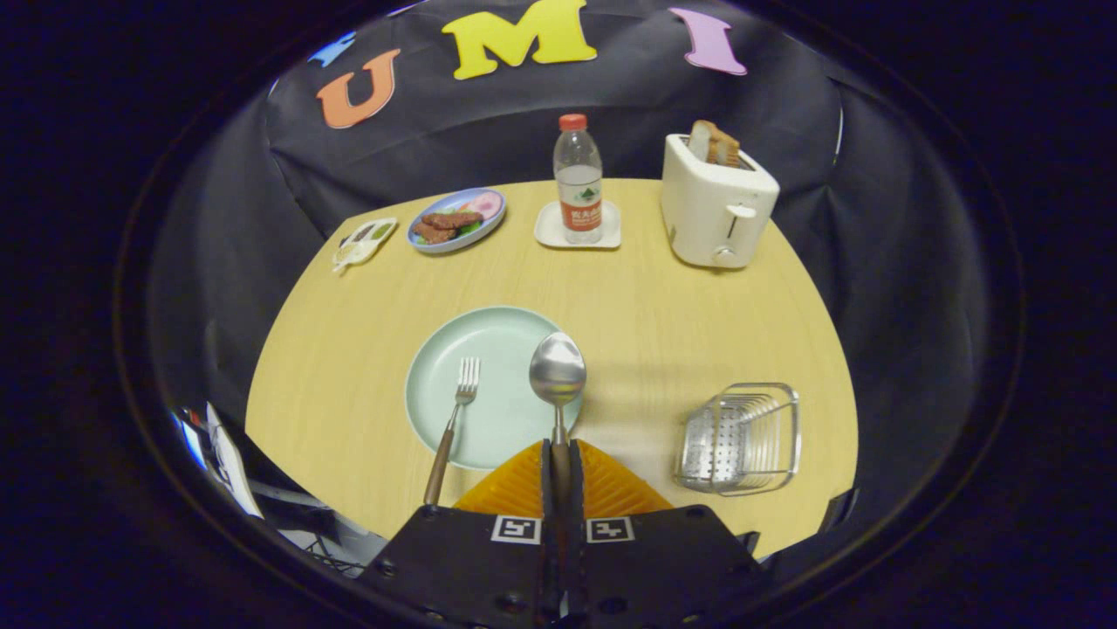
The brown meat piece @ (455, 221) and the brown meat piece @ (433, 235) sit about 0.05 metres from each other.
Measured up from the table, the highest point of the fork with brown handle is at 0.06 metres.
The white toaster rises 0.18 metres from the table.
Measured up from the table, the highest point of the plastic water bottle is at 0.23 metres.
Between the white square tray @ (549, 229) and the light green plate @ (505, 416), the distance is 0.35 metres.
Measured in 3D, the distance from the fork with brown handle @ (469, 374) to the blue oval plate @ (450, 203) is 0.45 metres.
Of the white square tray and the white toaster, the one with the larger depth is the white square tray.
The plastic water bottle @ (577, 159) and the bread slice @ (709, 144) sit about 0.19 metres from each other.
